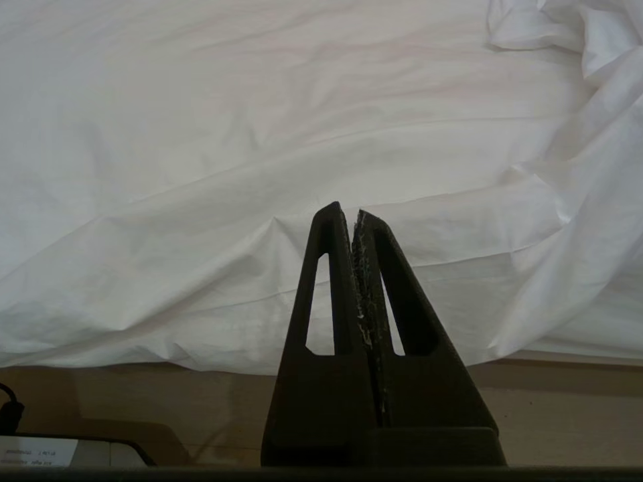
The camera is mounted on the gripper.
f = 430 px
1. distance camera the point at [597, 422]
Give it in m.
0.775
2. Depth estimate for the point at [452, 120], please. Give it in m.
0.298
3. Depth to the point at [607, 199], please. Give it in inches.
9.6
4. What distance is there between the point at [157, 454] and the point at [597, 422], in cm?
78.4
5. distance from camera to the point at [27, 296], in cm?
26.1
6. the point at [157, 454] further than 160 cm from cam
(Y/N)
N
